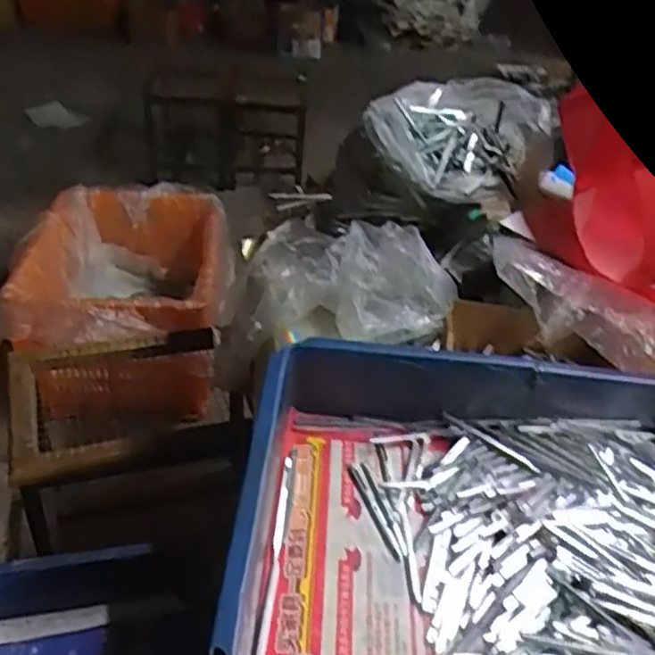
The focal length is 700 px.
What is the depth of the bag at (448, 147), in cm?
77.8
